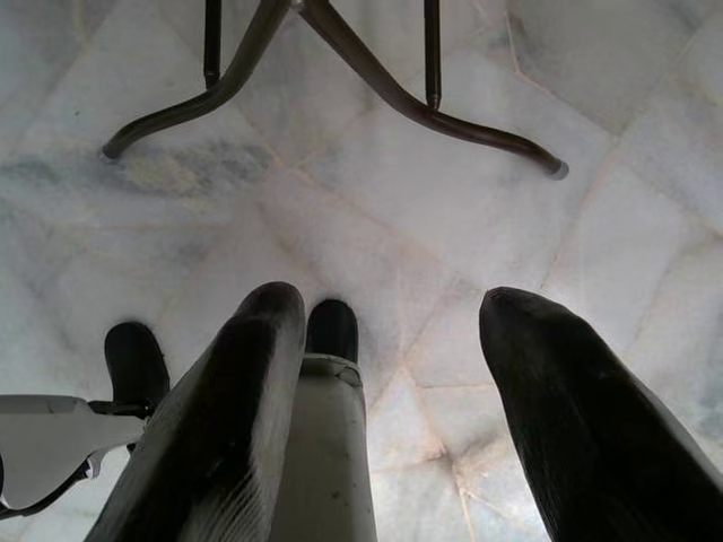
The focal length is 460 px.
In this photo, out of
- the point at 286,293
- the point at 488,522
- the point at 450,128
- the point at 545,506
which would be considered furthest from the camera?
the point at 488,522

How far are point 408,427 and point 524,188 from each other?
1.252ft

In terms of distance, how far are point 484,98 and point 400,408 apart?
0.465m

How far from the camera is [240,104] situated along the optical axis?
667mm

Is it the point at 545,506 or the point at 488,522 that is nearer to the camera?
the point at 545,506

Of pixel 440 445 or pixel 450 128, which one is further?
pixel 440 445

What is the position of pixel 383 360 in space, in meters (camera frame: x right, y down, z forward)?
(0.033, 0.130, 0.642)

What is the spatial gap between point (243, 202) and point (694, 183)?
0.663 meters

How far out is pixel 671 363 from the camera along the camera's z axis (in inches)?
25.51

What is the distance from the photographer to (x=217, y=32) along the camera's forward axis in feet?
1.744

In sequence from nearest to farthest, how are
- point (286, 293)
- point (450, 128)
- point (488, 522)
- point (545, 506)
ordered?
point (545, 506), point (286, 293), point (450, 128), point (488, 522)

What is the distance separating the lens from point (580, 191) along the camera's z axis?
2.178ft

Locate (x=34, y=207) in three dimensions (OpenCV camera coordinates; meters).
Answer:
(-0.475, -0.090, 0.662)

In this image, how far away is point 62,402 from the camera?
40.9 cm

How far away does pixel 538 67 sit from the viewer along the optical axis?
2.208ft

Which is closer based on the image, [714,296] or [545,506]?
[545,506]

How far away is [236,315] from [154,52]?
734 millimetres

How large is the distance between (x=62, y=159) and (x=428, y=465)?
68.7 cm

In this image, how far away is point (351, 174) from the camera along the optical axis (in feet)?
2.170

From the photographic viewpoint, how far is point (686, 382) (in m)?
0.646

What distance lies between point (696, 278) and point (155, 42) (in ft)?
2.849

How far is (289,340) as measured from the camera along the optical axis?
8.3cm

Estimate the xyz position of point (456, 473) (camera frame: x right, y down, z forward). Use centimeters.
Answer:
(13.4, 28.4, 62.9)
